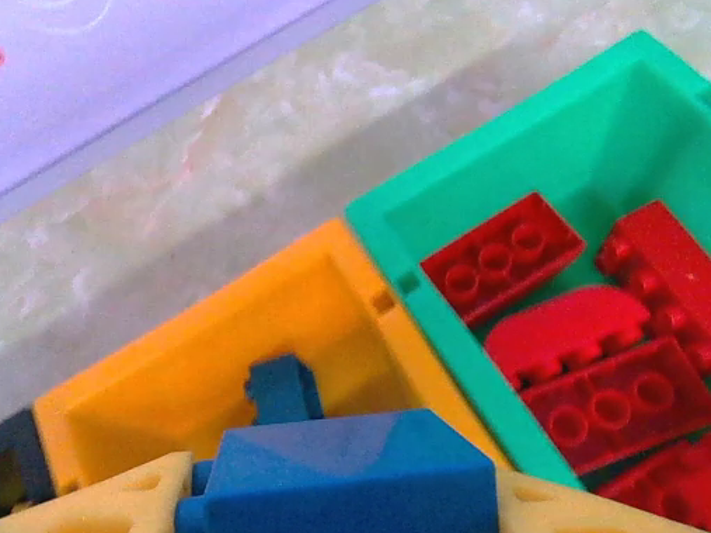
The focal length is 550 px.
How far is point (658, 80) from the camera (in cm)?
17.9
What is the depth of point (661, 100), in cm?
18.3
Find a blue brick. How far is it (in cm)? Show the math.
Pixel: (356, 497)
Endpoints: (177, 515), (498, 515)
Span in pixels = 498 - 177 = 321 px
True span: about 4.3 cm
Distance = focal length * true span / span in pixels = 550 * 4.3 / 321 = 7.4 cm
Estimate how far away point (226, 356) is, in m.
0.20
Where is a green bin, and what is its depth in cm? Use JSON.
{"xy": [518, 145], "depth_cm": 18.6}
